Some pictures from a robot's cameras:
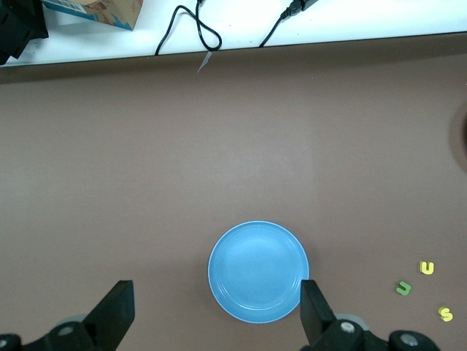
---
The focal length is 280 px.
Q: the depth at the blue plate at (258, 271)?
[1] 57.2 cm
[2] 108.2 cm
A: [1] 57.2 cm
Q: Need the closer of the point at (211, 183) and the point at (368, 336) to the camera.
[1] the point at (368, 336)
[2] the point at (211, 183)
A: [1] the point at (368, 336)
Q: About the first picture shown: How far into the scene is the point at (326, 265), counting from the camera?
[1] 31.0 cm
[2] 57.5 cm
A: [2] 57.5 cm
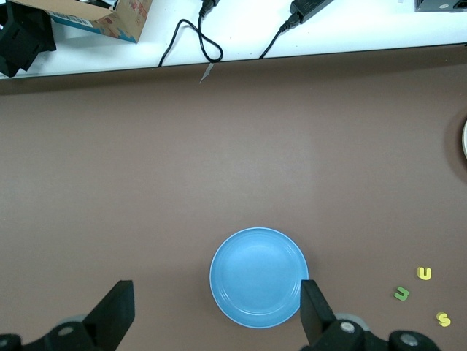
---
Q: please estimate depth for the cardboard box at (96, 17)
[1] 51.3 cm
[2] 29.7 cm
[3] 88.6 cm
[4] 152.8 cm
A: [1] 51.3 cm
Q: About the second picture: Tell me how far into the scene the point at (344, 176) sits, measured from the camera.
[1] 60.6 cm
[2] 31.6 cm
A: [1] 60.6 cm
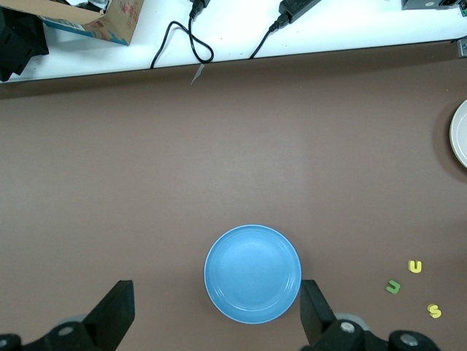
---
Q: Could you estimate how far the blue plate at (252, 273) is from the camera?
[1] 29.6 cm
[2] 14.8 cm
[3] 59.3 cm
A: [3] 59.3 cm
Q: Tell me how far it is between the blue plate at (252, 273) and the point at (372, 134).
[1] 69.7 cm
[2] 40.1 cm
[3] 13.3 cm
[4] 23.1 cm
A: [2] 40.1 cm
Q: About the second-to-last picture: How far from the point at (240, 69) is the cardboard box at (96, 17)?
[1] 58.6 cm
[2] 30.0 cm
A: [2] 30.0 cm
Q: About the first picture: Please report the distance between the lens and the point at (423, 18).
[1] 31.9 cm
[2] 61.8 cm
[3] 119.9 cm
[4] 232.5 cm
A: [2] 61.8 cm
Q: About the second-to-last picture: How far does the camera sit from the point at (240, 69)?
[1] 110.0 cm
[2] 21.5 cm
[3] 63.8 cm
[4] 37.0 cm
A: [3] 63.8 cm
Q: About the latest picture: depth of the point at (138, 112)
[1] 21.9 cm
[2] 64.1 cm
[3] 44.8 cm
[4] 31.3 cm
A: [2] 64.1 cm
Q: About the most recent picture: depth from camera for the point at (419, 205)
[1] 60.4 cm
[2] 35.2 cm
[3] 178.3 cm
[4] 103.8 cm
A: [1] 60.4 cm
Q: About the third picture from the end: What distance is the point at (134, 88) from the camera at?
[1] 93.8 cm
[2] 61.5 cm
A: [2] 61.5 cm
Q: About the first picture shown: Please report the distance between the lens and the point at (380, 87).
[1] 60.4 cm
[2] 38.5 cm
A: [1] 60.4 cm
